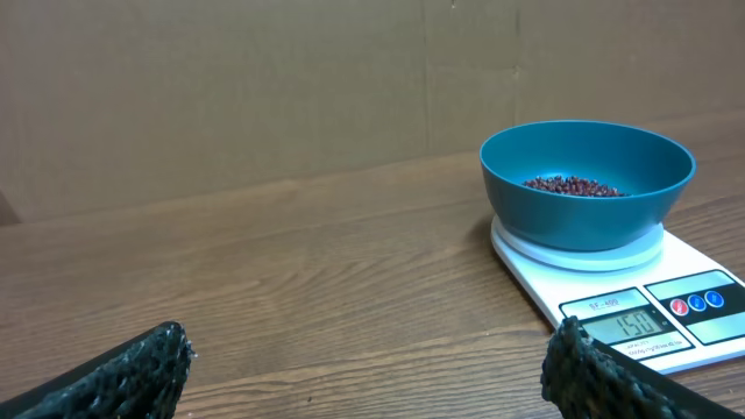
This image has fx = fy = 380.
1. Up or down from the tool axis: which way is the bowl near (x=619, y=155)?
down
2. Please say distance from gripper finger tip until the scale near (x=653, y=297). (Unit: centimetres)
28.9
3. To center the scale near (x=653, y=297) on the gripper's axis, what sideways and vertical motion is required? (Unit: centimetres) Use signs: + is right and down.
21.4, 11.3
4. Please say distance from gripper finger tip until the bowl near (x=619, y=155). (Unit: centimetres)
38.1
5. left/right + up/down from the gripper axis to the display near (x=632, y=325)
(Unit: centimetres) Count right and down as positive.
18.8, 12.1
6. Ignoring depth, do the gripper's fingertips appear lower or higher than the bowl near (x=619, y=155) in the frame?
lower
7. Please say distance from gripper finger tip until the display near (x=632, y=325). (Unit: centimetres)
26.2
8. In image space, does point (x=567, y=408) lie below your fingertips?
yes
